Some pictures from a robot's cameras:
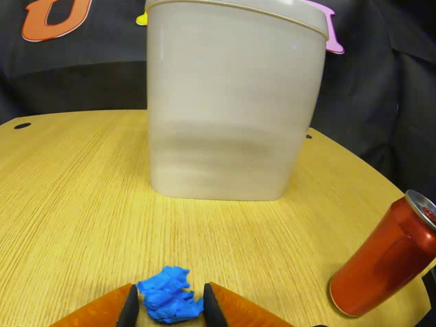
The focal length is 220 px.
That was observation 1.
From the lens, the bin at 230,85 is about 188 millimetres away.
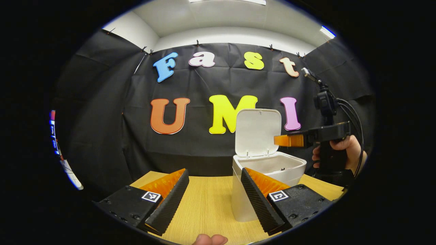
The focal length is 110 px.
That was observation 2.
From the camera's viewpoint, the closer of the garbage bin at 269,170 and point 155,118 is the garbage bin at 269,170.
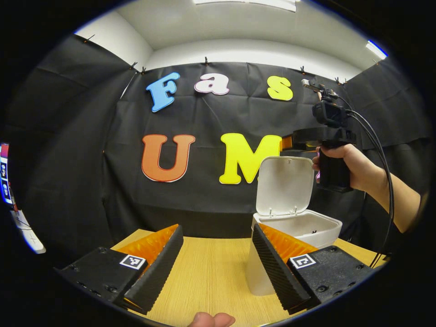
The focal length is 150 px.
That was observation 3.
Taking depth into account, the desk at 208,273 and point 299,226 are 347 millimetres apart.
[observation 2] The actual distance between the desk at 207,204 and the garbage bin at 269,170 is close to 305 millimetres.
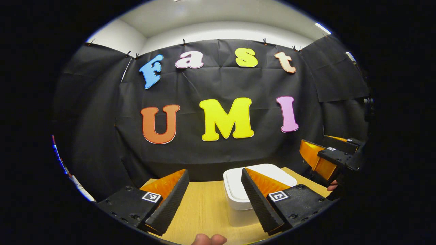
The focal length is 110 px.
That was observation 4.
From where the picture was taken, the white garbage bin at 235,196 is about 202 millimetres away.
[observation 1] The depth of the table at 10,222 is 144 millimetres.
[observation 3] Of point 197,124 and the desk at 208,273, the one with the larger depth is point 197,124.
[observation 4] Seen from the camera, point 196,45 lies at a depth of 631 millimetres.
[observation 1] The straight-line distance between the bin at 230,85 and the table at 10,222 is 270 millimetres.
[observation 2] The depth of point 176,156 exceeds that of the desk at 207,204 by 294 millimetres.
